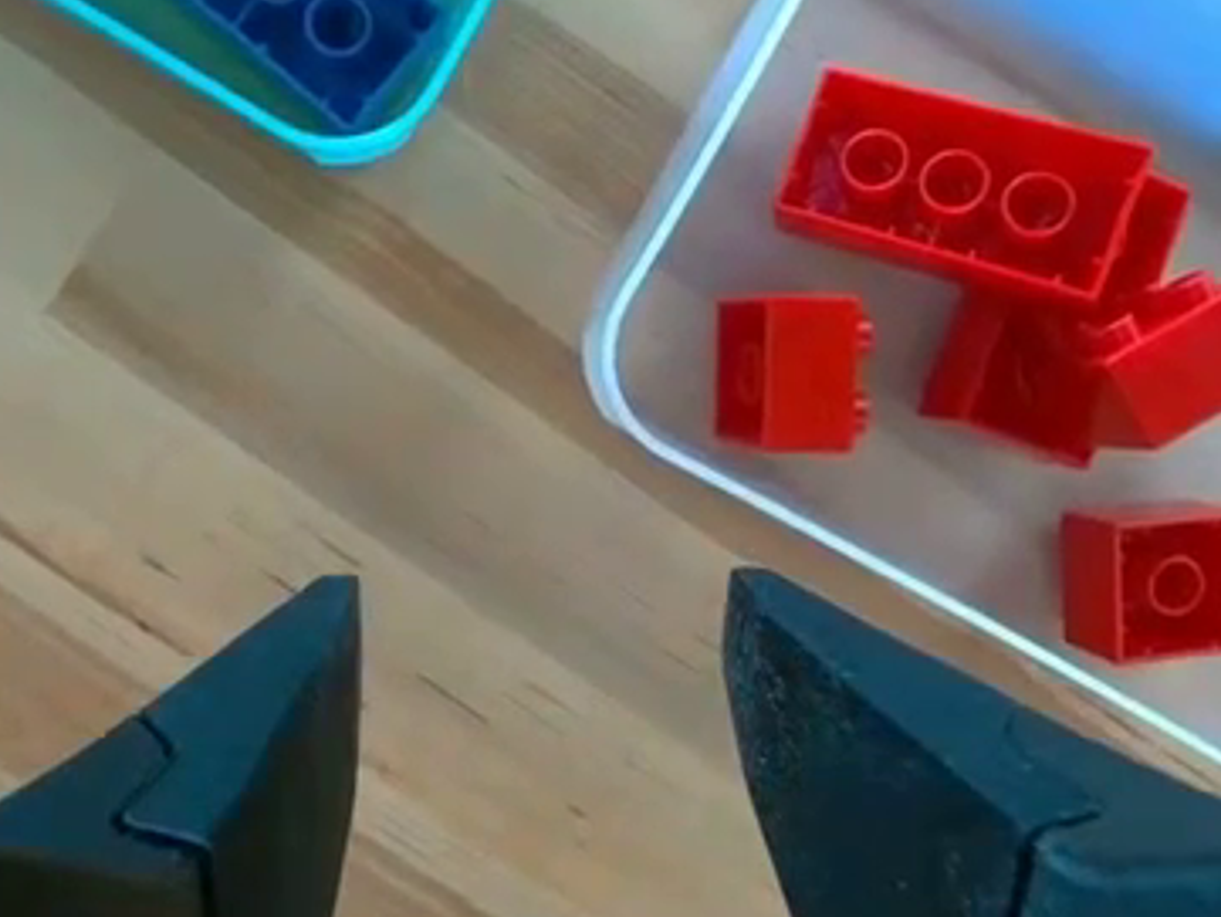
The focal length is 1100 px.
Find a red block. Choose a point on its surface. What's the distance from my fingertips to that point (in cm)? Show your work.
Where the fingertips would meet: at (558, 616), depth ~ 10.9 cm
Red block: at (1155, 560), depth ~ 24.7 cm
Ahead = object depth - fingertip depth = 24.7 - 10.9 = 13.8 cm
Right of the fingertips ~ 14.9 cm
Down from the fingertips ~ 1.1 cm
Distance = sqrt(ahead**2 + right**2 + down**2) = sqrt(13.8**2 + 14.9**2 + 1.1**2) = 20.3 cm
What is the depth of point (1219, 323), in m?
0.207
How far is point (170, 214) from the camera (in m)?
0.244
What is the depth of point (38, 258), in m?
0.242
